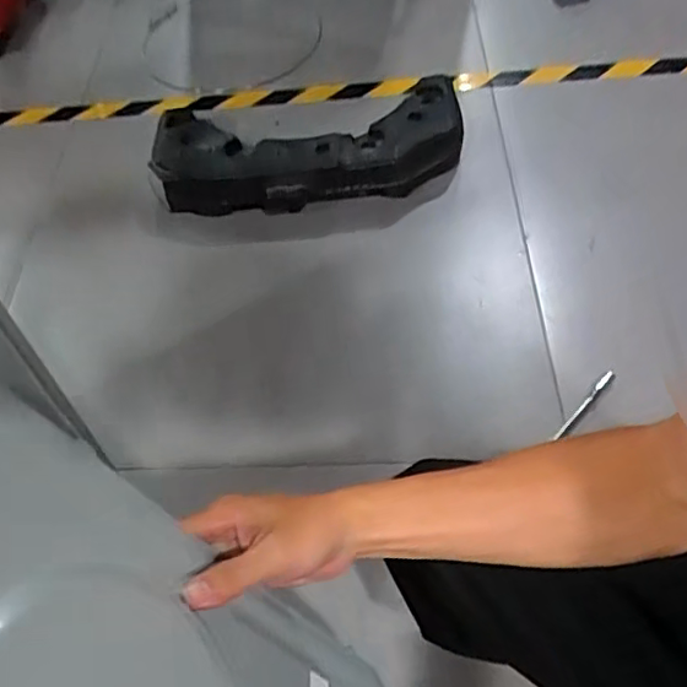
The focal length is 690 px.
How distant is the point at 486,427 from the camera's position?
0.890m

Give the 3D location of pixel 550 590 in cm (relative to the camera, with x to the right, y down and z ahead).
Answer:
(14.9, 17.9, 50.0)

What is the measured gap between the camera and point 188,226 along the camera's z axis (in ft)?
3.624

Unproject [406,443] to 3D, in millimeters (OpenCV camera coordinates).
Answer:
(80, 128, 879)

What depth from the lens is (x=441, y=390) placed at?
92.4 cm

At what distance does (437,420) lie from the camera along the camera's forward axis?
89.3 cm

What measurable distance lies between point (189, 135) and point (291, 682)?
0.936 metres

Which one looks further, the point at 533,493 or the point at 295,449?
the point at 295,449

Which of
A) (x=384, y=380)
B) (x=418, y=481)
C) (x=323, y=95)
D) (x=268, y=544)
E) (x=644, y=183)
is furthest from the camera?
(x=323, y=95)

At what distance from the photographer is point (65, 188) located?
50.51 inches

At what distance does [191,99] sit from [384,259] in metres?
0.543

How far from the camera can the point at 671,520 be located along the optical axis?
1.320ft

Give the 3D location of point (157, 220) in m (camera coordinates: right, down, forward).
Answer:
(-0.297, -0.196, 1.093)

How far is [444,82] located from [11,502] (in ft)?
3.417

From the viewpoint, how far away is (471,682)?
0.667m

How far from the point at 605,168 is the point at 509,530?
930 millimetres

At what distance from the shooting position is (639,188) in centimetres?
118.8

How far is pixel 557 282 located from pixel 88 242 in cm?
71.1

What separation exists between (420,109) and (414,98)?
0.114ft

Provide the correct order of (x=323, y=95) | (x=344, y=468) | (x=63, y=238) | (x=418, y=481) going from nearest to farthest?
(x=418, y=481), (x=344, y=468), (x=63, y=238), (x=323, y=95)

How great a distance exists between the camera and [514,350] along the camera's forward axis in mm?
952

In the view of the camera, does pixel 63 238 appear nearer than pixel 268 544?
No

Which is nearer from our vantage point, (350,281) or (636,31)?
(350,281)
